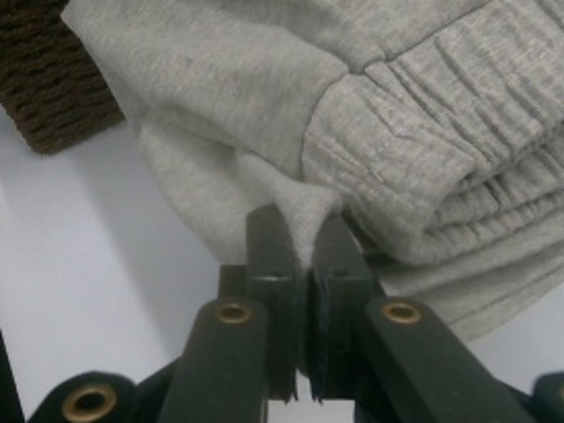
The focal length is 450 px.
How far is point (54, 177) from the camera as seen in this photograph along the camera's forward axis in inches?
12.36

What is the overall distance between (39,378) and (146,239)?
0.337 ft

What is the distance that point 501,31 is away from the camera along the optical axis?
10.7cm

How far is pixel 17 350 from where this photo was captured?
0.812ft

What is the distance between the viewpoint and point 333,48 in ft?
0.37

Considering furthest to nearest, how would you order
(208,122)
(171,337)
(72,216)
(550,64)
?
(72,216)
(171,337)
(208,122)
(550,64)

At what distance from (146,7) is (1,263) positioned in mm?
211

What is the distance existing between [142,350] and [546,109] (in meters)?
0.23

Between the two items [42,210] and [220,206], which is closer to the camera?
[220,206]

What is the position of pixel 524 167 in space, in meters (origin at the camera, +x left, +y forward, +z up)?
(-0.056, 0.109, 0.010)

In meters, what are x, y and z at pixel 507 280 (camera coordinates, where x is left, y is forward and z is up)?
(-0.061, 0.127, -0.019)

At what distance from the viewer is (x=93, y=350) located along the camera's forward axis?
25.0 cm

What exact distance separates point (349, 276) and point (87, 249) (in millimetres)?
249

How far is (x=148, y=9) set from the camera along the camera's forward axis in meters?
0.16

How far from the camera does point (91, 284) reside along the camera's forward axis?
10.68 inches

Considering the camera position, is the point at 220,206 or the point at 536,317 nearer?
the point at 220,206

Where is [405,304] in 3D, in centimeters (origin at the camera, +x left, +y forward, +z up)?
(-2.0, 7.4, -1.5)

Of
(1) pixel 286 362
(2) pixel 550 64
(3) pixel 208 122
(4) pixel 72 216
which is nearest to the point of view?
(1) pixel 286 362

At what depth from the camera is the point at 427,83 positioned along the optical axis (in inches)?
4.05

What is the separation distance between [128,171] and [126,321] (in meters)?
0.11

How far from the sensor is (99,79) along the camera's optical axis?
299 millimetres

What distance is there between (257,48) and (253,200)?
4.2cm
